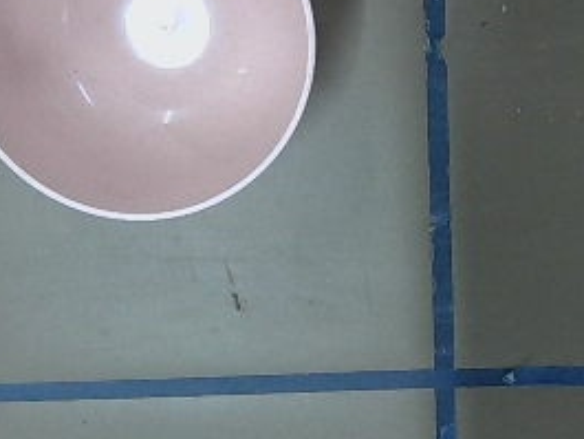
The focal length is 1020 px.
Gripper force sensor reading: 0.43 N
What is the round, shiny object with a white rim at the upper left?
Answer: It is a bowl.
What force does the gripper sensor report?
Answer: The gripper sensor reports a force of 0.43 N.
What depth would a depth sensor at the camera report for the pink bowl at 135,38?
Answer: 47.8 centimeters
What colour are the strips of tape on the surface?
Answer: The strips of tape are blue.
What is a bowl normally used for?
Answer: Holding food
